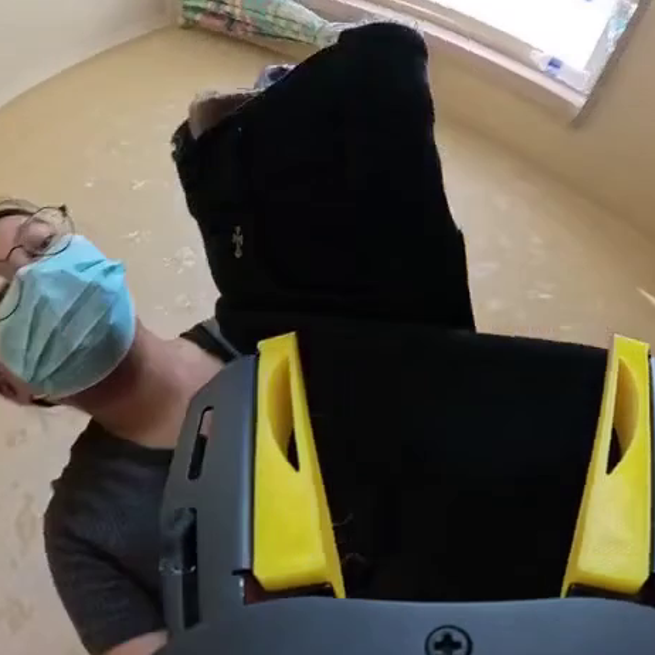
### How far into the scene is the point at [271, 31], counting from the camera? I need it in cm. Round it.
162

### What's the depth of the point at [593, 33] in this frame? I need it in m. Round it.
1.03

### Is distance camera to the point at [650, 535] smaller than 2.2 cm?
No.

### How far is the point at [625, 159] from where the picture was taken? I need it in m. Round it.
1.18

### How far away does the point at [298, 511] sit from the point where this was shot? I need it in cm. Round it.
7

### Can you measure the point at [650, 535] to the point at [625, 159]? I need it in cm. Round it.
171

